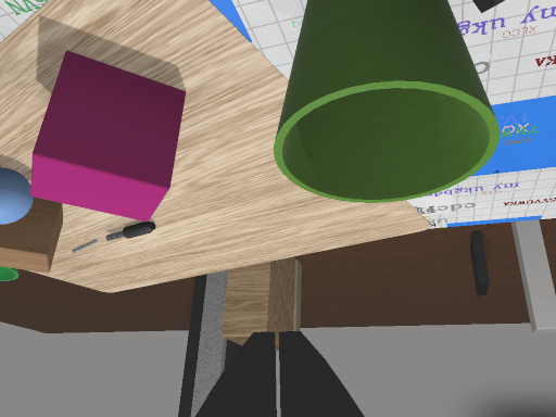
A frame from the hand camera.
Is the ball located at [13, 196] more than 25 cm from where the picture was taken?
yes

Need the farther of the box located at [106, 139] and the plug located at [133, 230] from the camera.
The plug is further away.

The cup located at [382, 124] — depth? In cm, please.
Roughly 20.5 cm from the viewpoint.

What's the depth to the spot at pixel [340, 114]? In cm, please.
Maybe 20.5 cm.

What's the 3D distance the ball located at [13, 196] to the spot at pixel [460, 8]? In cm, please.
That's roughly 31.3 cm.

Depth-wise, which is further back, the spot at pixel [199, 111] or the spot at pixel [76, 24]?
The spot at pixel [199, 111] is further.

